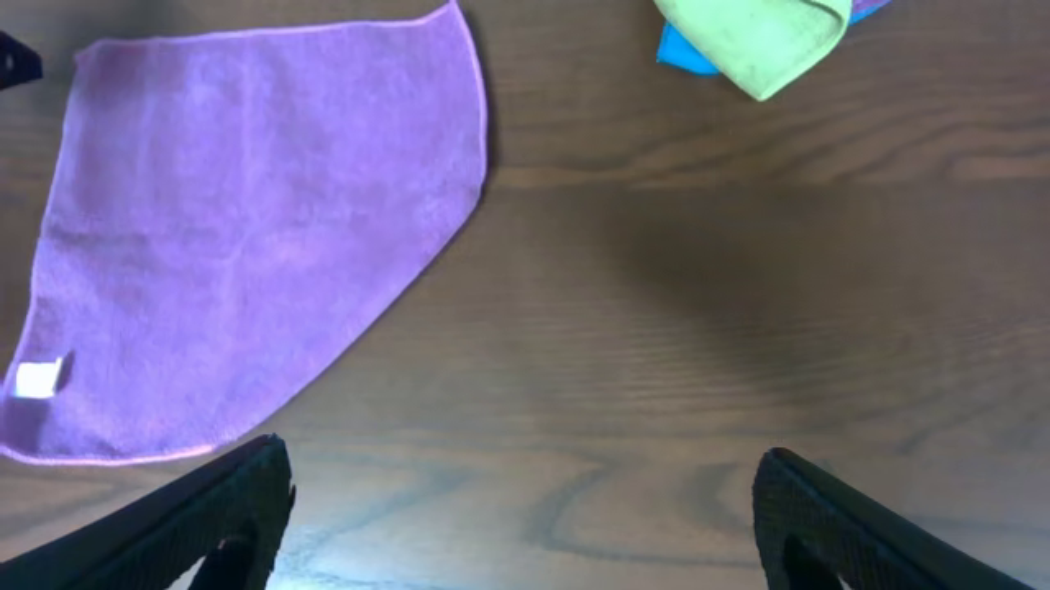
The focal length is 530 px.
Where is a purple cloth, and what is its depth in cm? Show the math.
Position in the image: (271, 171)
Edge pixels: (35, 261), (467, 213)
Size in the image = √((467 − 35)² + (261 − 213)²) = 435 px
True size ≈ 28.4 cm
Depth = focal length × true size / size in the image = 530 × 28.4 / 435 = 34.6 cm
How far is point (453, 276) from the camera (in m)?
0.34
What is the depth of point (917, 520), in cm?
30.6
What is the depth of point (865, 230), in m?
0.35
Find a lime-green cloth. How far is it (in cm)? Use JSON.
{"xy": [763, 38], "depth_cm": 35.5}
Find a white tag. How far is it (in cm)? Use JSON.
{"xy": [35, 374], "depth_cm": 32.4}
